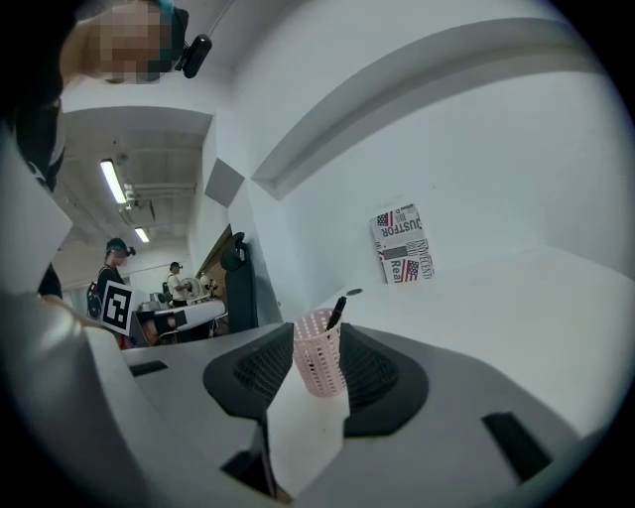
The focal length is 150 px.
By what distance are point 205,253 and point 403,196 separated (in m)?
2.796

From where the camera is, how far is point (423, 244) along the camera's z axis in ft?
1.417

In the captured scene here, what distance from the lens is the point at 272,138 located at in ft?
2.042

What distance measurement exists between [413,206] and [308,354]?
500 millimetres

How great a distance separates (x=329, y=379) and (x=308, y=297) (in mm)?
734

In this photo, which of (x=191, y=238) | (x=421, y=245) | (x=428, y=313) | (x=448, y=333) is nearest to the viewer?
(x=448, y=333)

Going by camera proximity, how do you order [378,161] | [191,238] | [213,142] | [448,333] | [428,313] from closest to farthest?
[448,333] < [428,313] < [378,161] < [213,142] < [191,238]

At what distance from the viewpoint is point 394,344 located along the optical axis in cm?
7.1

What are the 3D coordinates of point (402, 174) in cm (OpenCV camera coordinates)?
(30.0, -27.3, 45.9)

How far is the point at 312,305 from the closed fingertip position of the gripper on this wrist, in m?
0.813

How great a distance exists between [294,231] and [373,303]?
0.599 metres

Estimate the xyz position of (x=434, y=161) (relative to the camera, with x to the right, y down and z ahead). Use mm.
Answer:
(386, -299, 381)

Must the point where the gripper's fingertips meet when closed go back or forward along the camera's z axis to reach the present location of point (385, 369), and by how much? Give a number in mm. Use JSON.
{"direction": "back", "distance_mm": 46}

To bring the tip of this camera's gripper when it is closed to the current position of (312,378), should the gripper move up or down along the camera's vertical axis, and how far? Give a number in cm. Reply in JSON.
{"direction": "down", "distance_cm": 11.6}

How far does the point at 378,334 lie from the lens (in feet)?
0.280

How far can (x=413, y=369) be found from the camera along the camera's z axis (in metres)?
0.050

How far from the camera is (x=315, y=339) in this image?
163 millimetres

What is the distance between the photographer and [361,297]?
495 millimetres

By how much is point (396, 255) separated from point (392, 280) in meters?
0.095

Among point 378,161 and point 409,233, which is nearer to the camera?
point 409,233

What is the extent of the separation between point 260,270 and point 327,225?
44.4 cm

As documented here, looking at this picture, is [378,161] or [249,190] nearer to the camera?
[378,161]

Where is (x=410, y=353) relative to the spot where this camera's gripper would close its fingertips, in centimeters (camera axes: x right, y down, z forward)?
(5.4, 0.0, -4.5)

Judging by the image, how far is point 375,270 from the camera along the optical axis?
58.6 centimetres

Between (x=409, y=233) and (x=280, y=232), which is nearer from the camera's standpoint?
(x=409, y=233)

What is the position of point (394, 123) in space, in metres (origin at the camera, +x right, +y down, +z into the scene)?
(0.287, -0.479, 0.426)

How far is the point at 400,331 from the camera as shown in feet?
0.820
